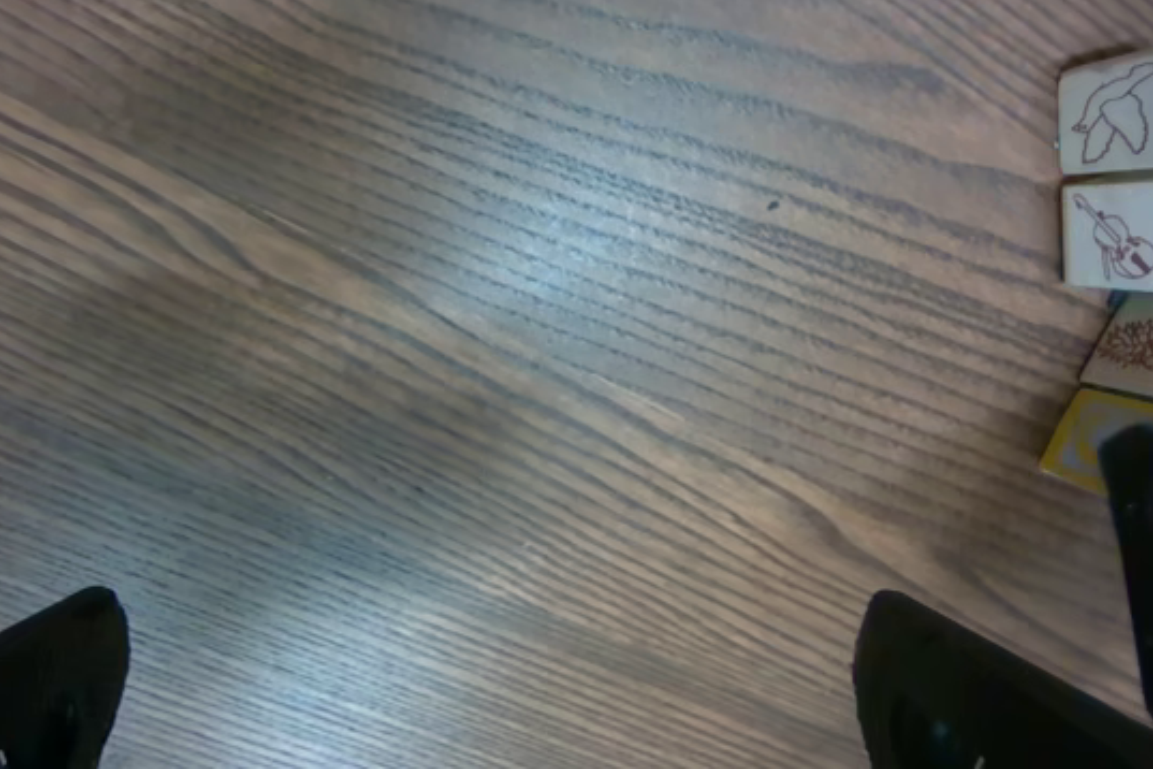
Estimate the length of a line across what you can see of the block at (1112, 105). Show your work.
Actual size ~ 2.9 cm
Edge pixels: (1112, 59), (1112, 170)
Size in the image = 170 - 59 = 111 px
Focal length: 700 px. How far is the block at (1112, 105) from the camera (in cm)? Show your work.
Depth = focal length * actual size / size in the image = 700 * 2.9 / 111 = 18.3 cm
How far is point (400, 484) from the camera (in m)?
0.20
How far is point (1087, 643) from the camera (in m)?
0.25
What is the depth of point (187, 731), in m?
0.21
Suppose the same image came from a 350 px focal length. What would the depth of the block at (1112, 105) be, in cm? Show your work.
Depth = focal length * actual size / size in the image = 350 * 2.9 / 111 = 9.1 cm
